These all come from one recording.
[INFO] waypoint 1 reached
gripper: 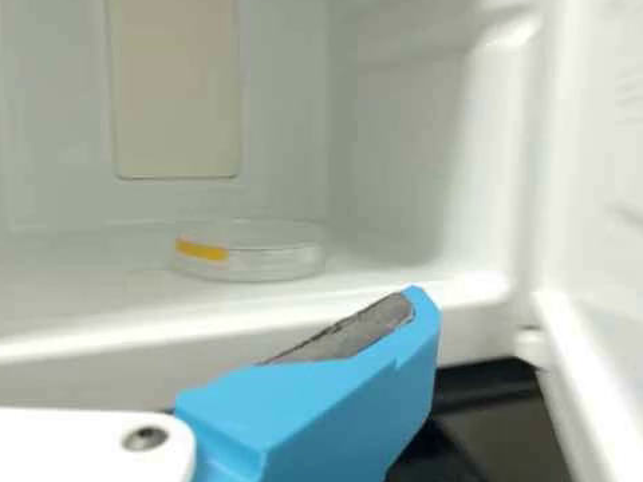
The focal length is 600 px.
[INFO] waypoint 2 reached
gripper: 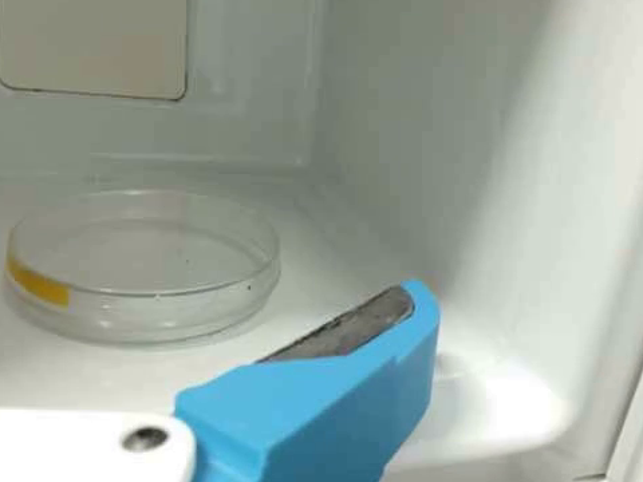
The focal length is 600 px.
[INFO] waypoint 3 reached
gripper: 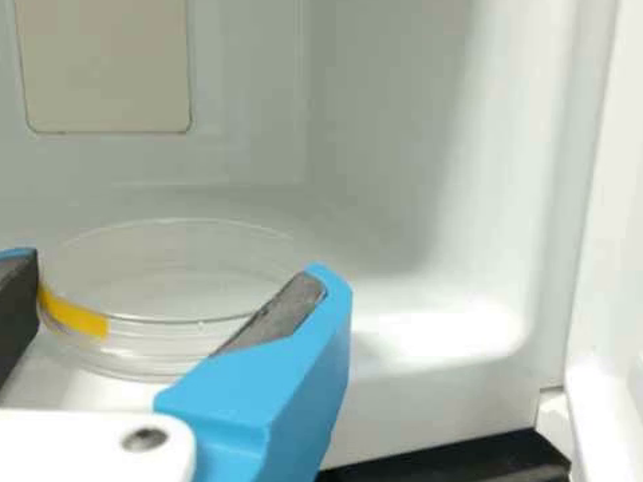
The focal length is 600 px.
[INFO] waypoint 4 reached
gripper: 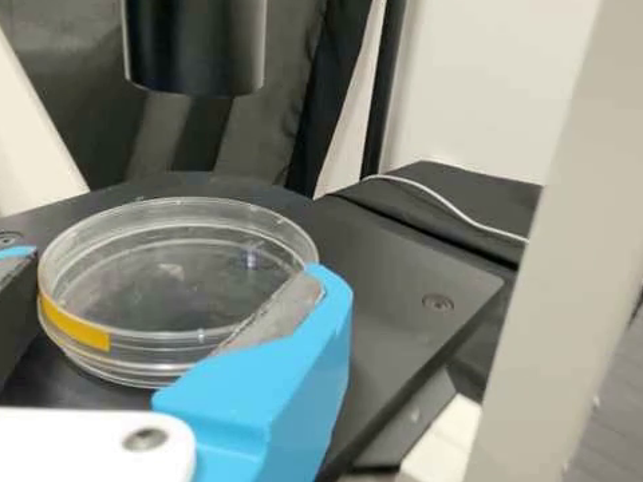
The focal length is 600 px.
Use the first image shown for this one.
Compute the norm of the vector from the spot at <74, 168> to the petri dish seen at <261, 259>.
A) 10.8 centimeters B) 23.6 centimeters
B) 23.6 centimeters
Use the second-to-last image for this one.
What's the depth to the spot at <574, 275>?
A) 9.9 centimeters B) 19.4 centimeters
B) 19.4 centimeters
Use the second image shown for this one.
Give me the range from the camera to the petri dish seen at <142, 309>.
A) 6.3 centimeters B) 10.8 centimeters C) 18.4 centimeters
C) 18.4 centimeters
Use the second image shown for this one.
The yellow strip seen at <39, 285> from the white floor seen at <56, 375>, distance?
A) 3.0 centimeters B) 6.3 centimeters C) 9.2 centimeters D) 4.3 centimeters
A) 3.0 centimeters
